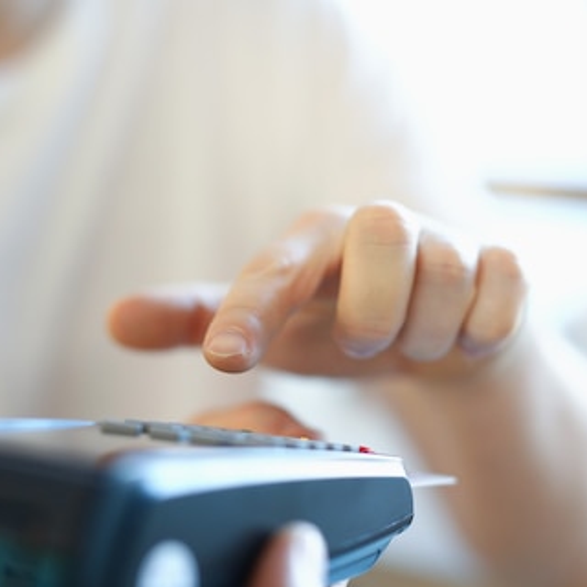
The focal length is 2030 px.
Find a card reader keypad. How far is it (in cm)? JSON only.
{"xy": [215, 435], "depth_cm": 51.6}
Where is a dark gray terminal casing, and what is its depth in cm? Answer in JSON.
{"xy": [52, 569], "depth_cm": 43.8}
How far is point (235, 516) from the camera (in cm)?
46.9
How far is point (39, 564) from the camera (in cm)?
43.9
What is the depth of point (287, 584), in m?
0.466
